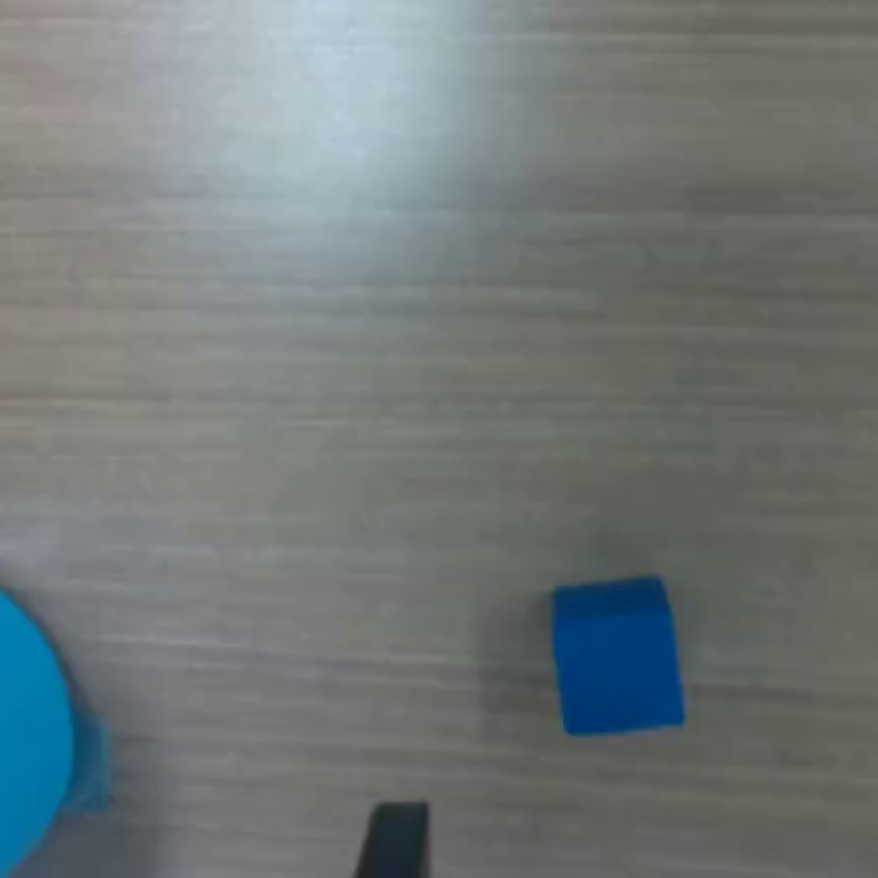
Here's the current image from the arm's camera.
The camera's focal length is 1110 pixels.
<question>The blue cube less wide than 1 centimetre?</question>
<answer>no</answer>
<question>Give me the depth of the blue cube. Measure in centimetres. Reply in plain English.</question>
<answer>Roughly 22.9 centimetres.</answer>
